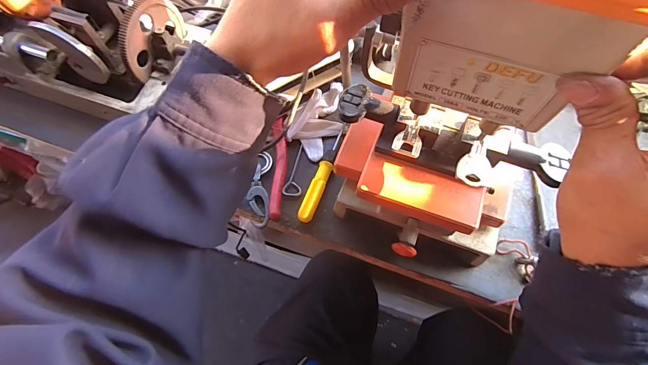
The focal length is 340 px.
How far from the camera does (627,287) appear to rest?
0.599 ft

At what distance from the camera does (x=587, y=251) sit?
0.189m

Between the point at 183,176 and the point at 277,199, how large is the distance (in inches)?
6.38

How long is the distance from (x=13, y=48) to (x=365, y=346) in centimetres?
66.1

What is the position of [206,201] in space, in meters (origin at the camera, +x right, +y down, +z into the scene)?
(-0.074, 0.012, 0.217)

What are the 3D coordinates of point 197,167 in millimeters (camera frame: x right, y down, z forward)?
(-76, -9, 207)

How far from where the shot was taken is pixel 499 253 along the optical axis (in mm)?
353

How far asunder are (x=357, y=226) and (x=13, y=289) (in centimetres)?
26.9

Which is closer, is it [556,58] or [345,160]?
[556,58]

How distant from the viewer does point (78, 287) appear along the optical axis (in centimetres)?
20.5

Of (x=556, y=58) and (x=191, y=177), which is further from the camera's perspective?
(x=191, y=177)

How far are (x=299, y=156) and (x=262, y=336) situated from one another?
0.332 m

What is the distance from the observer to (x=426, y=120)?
0.934ft

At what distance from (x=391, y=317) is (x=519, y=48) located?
94.1 centimetres

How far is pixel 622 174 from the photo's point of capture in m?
0.165

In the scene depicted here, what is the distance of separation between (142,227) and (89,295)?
0.053m

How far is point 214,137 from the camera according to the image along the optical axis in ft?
0.681

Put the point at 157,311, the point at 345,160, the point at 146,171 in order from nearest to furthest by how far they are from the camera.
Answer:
1. the point at 146,171
2. the point at 157,311
3. the point at 345,160

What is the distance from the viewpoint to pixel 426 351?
615 millimetres

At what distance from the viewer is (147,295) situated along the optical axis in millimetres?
221

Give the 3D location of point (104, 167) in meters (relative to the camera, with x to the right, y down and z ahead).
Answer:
(-0.127, -0.008, 0.198)

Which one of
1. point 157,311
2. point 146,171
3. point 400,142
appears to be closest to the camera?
point 146,171
